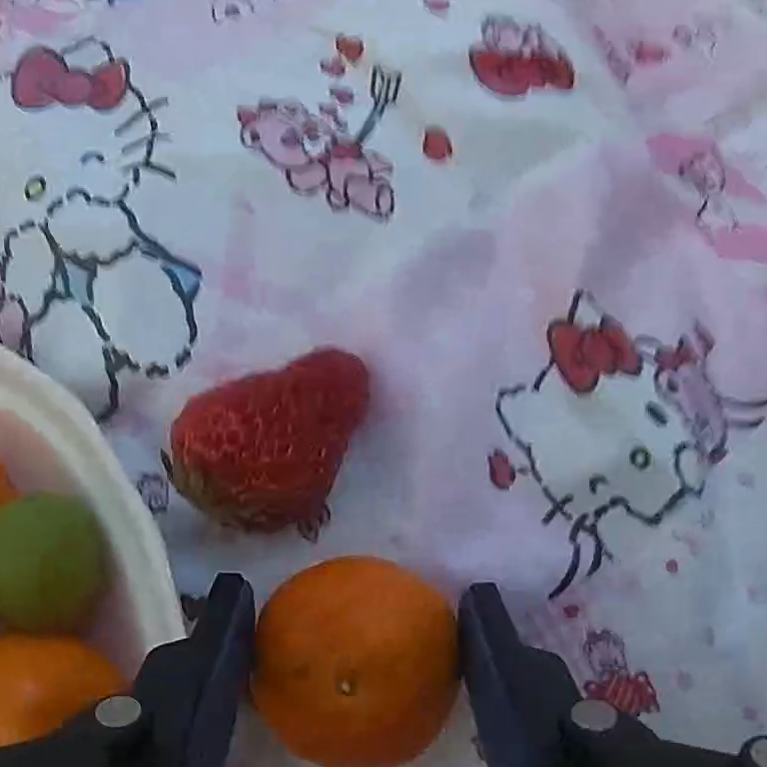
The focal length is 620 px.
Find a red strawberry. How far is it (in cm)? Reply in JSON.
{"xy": [266, 440], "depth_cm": 11.9}
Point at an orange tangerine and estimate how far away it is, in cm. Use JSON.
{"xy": [355, 659], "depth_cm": 10.3}
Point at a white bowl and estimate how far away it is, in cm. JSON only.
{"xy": [19, 381], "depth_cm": 13.7}
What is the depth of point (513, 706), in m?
0.081
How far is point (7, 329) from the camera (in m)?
0.146
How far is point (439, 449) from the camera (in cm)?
13.7
